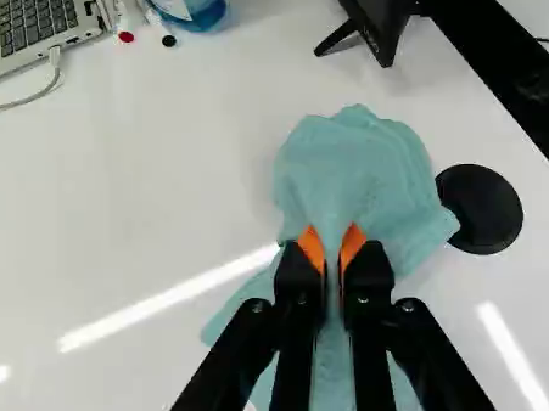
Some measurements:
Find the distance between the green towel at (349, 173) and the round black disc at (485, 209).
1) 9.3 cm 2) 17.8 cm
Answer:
2) 17.8 cm
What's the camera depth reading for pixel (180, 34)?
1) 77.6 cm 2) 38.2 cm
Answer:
2) 38.2 cm
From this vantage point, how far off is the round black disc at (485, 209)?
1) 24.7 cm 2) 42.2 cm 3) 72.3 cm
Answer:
1) 24.7 cm
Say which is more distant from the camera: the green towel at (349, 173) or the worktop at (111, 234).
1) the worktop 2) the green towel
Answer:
1) the worktop
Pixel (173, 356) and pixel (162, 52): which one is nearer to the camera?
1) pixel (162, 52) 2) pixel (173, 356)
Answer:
2) pixel (173, 356)
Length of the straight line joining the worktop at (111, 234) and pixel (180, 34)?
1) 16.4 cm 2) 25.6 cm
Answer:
2) 25.6 cm
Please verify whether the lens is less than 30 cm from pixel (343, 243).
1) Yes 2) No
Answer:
1) Yes
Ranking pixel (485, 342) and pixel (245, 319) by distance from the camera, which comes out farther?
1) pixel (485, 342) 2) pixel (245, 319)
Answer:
1) pixel (485, 342)
